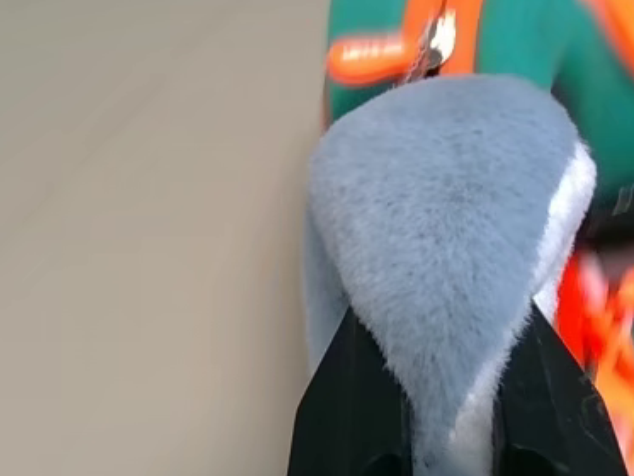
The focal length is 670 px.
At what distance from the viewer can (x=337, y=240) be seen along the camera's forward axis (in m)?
0.126

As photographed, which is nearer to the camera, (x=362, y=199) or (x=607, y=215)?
(x=362, y=199)

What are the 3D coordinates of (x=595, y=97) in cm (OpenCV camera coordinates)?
(9.5, -4.8, 22.2)

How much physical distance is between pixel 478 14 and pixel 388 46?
2.7 centimetres

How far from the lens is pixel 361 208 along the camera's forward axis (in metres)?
0.125

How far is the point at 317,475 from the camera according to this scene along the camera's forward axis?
81 millimetres

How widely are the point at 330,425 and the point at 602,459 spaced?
0.113ft

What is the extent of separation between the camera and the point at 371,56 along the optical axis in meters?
0.198

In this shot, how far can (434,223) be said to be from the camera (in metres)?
0.114

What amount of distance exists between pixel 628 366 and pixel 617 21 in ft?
0.469

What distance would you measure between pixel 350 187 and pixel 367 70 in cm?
8.1

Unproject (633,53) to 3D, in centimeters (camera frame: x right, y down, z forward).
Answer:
(10.5, -6.2, 21.6)

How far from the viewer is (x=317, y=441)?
0.086 metres

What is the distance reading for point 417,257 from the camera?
111 millimetres

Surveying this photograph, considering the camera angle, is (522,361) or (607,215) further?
(607,215)

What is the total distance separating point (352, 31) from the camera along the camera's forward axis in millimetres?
202

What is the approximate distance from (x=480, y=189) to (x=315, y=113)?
0.426 metres

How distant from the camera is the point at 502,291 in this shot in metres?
0.101

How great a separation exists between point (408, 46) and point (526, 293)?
112 mm

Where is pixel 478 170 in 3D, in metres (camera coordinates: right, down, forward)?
(0.029, -0.012, 0.117)
